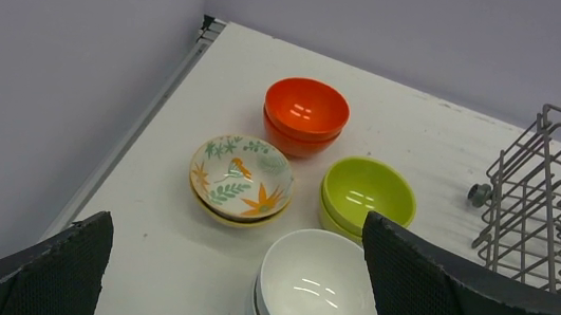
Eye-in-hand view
What gripper opening do I need for the orange-red bowl near 306,109? Tell me briefly.
Close to 11.3 centimeters.

If you stretched a string from the patterned cream bowl near 241,175 straight to the lime-green bowl near 360,185, how long would it be? Tell me briefly.
I'd say 15.2 centimeters.

